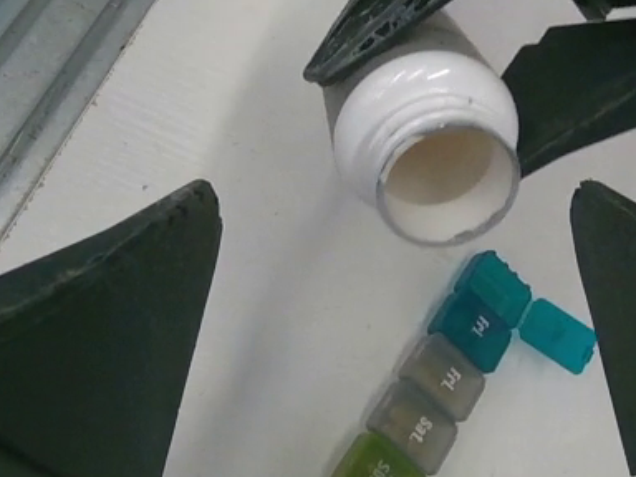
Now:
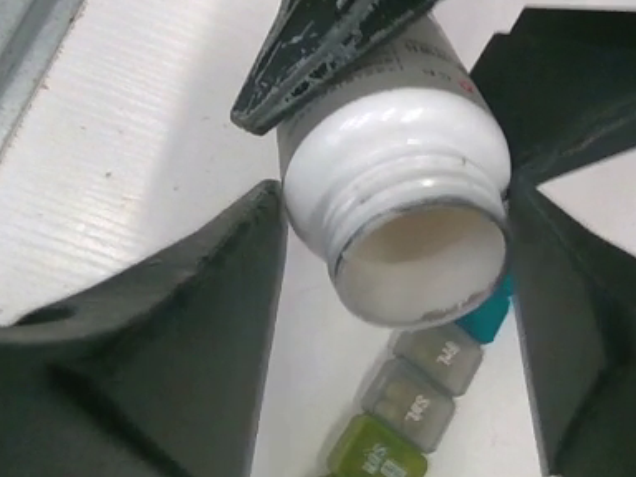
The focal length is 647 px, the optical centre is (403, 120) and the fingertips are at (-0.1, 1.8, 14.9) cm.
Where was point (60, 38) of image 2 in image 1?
[111, 63]
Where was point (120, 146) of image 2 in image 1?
[157, 162]
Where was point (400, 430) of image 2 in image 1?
[403, 449]
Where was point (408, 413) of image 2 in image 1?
[412, 433]
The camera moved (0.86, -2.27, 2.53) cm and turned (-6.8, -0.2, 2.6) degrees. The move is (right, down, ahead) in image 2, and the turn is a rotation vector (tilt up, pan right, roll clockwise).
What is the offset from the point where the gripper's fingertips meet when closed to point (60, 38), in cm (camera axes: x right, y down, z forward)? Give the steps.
Same point in image 1: (111, 63)
Lens distortion: small
With the camera's turn undone = (111, 63) rotated by (6.8, 0.2, -2.6) degrees = (105, -2)
Disparity in x = 105 − 60 = 45 px
Pixels from centre = 105 − 403 = -298 px
Depth = (focal length × move right − pixels from centre × move ahead) ÷ disparity = (647 × 0.86 − (-298) × 2.53) ÷ 45 = (556.42 − (-753.94)) ÷ 45 = 1310.36 ÷ 45 = 29.1 cm
Right of the camera ≈ -15.6 cm
Down from the camera ≈ -3.7 cm
Offset = (right, down, depth) − fingertips = (-15.6, -3.7, 29.1) − (-0.1, 1.8, 14.9) = (-15.5, -5.5, 14.2) cm
Would the fingertips close on that exact spot? no
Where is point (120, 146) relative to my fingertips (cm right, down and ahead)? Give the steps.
Same point in image 1: (157, 162)
Lens distortion: small
With the camera's turn undone = (157, 162) rotated by (6.8, 0.2, -2.6) degrees = (160, 96)
Disparity in y = 96 − 146 = -50 px
Pixels from centre = 96 − 120 = -24 px
Depth = (focal length × move down − pixels from centre × move ahead) ÷ disparity = (647 × (-2.27) − (-24) × 2.53) ÷ (-50) = (-1468.69 − (-60.72)) ÷ (-50) = -1407.97 ÷ (-50) = 28.2 cm
Right of the camera = (x − centre x) × depth ÷ focal length = (120 − 403) × 28.2 ÷ 647 = -12.3 cm
Down from the camera = (y − centre y) × depth ÷ focal length = (146 − 120) × 28.2 ÷ 647 = 1.1 cm
Offset = (right, down, depth) − fingertips = (-12.3, 1.1, 28.2) − (-0.1, 1.8, 14.9) = (-12.2, -0.7, 13.3) cm
Would the fingertips close on that exact spot? no
